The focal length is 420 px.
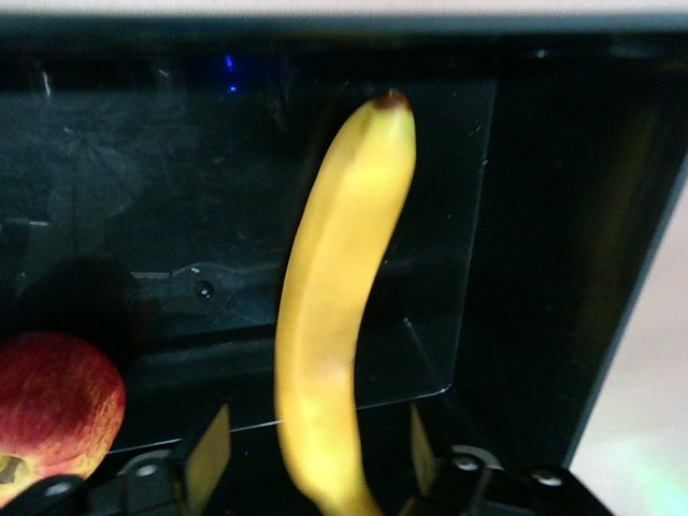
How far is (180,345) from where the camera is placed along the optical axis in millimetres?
230

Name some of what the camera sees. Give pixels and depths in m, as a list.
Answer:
- banana [339, 301]: 0.185 m

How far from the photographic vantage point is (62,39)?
84 millimetres

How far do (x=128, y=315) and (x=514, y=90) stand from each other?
0.719 ft

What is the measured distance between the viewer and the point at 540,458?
0.668 feet

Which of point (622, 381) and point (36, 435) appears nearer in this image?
point (36, 435)

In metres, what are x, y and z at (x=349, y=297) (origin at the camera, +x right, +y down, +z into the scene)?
(0.001, 0.015, 0.186)

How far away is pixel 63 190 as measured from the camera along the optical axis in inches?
7.08

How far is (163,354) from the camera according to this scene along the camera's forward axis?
231mm

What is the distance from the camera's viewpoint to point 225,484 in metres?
0.24

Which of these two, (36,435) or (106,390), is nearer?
(36,435)

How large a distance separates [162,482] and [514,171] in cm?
18.6

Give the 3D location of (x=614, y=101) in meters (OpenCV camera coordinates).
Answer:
(0.094, -0.057, 0.145)

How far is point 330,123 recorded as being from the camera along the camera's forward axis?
19.0 cm

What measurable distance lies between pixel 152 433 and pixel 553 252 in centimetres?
24.8

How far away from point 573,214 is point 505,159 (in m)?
0.05

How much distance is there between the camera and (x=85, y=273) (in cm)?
20.0

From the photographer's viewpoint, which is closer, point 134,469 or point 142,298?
point 134,469
